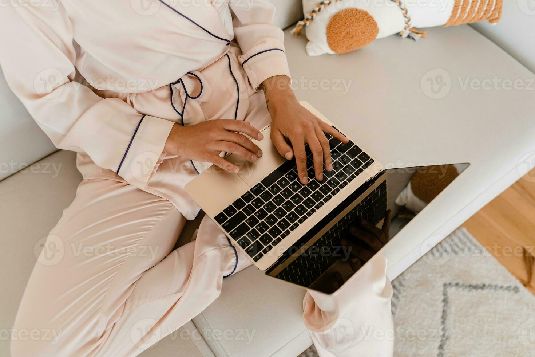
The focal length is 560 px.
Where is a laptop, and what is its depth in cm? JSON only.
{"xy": [371, 206], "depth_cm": 88.2}
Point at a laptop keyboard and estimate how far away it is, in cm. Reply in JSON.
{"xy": [289, 198], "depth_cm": 90.2}
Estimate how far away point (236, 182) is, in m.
0.92
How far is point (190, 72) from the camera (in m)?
1.01
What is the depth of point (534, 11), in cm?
118.5
